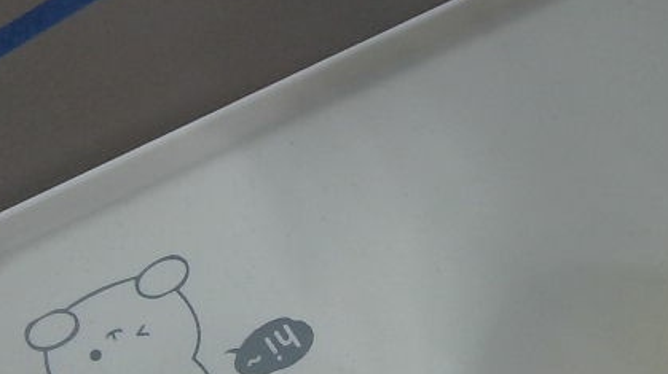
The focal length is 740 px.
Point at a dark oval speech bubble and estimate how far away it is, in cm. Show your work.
Pixel: (282, 339)
Endpoints: (234, 366), (310, 328)
Apparent size = sqrt((310 - 234)^2 + (366 - 328)^2) = 85 px
Real size: about 2.8 cm
Distance from the camera = focal length * real size / apparent size = 740 * 2.8 / 85 = 24.4 cm
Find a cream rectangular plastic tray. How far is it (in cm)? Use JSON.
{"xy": [512, 207], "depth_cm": 25.5}
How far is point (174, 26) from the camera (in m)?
0.27
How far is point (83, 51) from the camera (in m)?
0.27
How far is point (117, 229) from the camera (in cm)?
25.7
